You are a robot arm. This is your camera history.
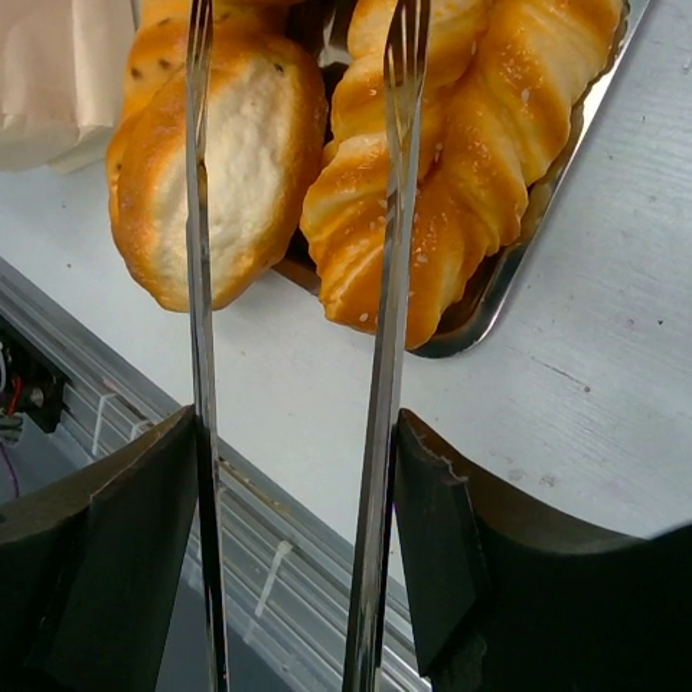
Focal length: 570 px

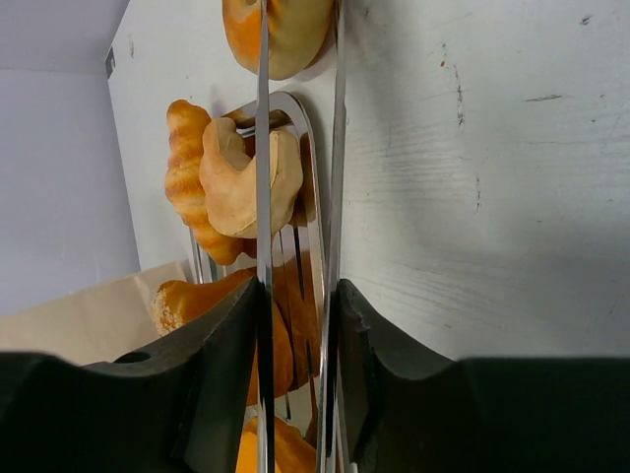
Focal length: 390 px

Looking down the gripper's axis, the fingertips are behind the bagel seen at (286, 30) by 11.2 cm.
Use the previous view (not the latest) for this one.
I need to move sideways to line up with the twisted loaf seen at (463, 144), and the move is 6.2 cm to the right.
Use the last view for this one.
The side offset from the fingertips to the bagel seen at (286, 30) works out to 0.8 cm to the left.
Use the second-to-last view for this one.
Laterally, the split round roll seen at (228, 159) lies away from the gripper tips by 3.7 cm to the left.
